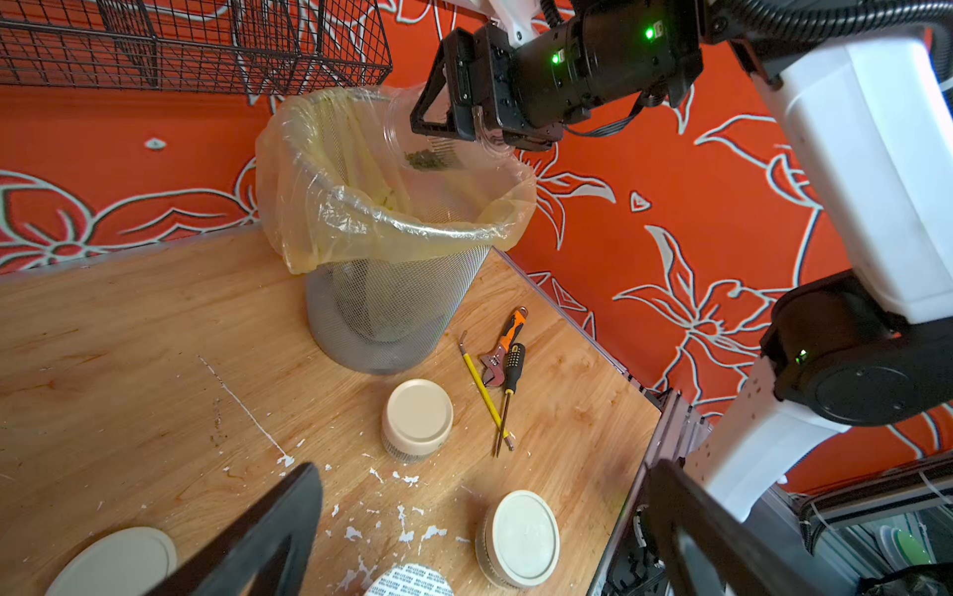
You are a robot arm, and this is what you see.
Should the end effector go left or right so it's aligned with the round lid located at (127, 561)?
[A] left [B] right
A
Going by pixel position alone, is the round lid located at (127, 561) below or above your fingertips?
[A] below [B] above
A
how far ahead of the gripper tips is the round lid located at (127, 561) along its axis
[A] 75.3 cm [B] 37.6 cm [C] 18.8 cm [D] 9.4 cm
D
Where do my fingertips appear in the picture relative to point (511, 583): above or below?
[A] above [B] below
A
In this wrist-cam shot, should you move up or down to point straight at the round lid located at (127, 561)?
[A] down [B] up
A
